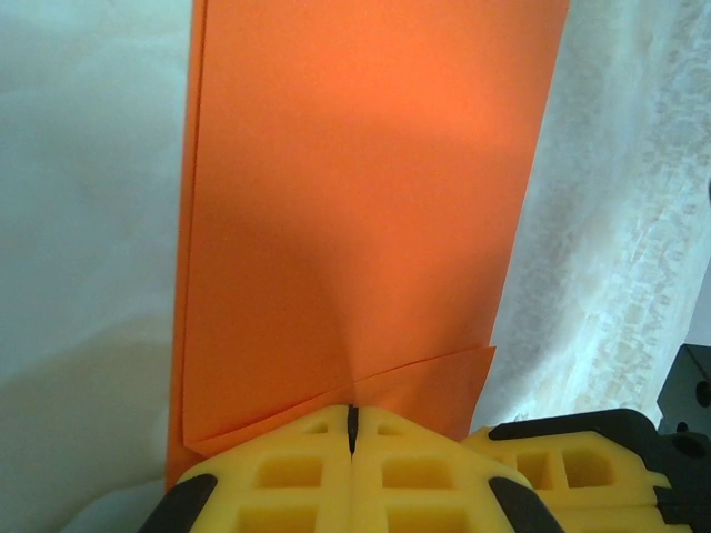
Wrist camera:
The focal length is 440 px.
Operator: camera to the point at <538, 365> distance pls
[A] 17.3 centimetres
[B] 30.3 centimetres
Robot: A
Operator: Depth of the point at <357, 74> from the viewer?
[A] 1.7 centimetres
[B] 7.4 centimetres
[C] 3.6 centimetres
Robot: B
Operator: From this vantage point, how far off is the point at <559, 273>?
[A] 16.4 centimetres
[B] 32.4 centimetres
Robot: A
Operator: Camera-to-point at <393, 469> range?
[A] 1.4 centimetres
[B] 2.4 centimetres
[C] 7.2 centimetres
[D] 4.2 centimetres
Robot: C
